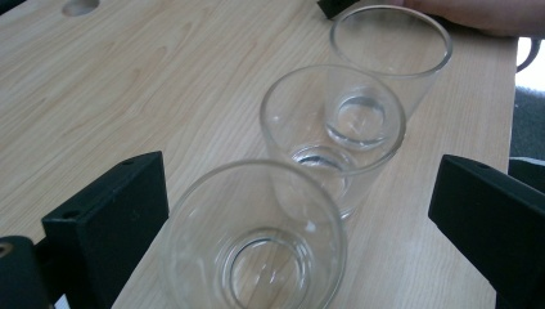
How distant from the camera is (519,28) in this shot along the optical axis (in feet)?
0.905

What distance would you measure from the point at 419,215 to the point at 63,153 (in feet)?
0.966

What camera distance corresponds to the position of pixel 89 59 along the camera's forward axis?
0.311 m

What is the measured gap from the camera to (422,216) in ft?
0.646

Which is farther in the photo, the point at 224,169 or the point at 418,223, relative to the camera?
the point at 418,223

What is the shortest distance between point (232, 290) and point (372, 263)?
0.092 meters

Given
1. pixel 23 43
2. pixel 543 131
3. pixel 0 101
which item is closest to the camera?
pixel 0 101

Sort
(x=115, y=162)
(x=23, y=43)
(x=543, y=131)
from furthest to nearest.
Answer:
(x=543, y=131)
(x=23, y=43)
(x=115, y=162)

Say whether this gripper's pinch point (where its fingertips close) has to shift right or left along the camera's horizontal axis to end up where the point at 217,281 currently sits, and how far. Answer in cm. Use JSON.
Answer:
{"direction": "left", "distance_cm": 4.4}

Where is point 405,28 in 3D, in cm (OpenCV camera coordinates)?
(9.3, -8.8, 19.3)

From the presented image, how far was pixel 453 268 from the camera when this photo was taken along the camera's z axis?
0.178 meters

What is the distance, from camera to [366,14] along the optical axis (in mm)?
190

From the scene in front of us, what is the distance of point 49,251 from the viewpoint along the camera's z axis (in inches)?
2.21

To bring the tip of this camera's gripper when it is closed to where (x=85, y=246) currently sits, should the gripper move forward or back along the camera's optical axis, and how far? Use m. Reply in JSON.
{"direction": "back", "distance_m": 0.057}

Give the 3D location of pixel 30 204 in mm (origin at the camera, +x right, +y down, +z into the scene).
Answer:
(-191, 39, 218)

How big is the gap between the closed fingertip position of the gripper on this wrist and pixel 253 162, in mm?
24

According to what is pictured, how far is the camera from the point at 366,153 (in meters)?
0.221

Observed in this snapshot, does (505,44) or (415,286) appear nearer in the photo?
(415,286)

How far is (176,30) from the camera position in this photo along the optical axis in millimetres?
332

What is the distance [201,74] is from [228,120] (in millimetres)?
71

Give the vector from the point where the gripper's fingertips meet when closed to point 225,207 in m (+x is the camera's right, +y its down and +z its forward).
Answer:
(-0.035, 0.021, 0.037)

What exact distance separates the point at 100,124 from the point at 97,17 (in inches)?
7.51

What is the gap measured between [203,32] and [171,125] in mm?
139

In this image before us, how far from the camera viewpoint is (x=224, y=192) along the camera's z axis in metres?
0.138

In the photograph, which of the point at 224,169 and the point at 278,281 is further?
the point at 278,281

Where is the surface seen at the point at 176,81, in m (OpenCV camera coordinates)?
(-0.098, -0.074, 0.284)

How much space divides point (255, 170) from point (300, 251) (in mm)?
78
